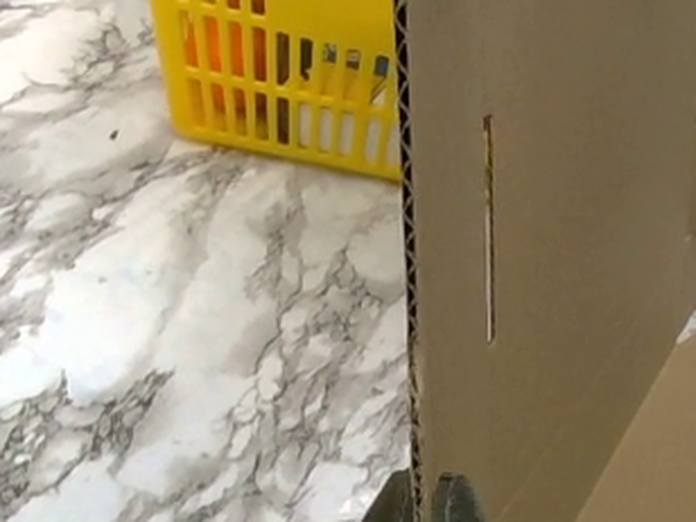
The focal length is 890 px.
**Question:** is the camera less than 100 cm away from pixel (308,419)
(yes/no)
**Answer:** Yes

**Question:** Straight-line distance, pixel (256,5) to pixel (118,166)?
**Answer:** About 152 mm, straight-line.

